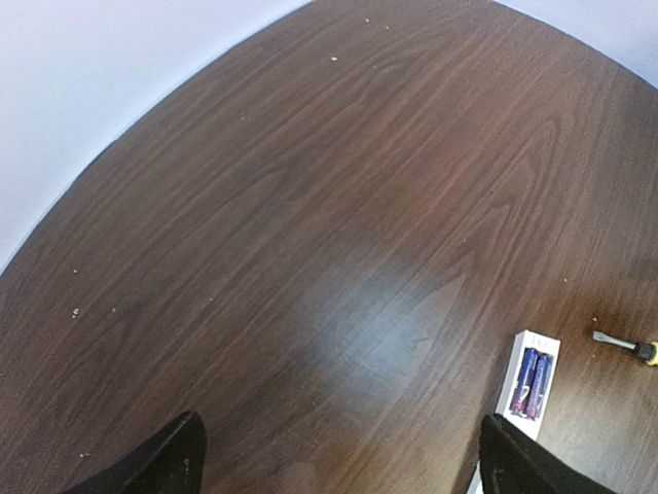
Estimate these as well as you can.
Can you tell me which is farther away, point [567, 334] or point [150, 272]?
point [150, 272]
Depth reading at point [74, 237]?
31.8cm
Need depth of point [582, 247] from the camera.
25.3cm
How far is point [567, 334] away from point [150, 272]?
35.9cm
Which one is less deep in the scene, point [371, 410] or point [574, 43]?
point [371, 410]
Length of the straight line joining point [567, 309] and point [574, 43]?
43.9cm
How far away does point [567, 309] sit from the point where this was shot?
23.4cm
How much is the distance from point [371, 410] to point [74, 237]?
36.3cm
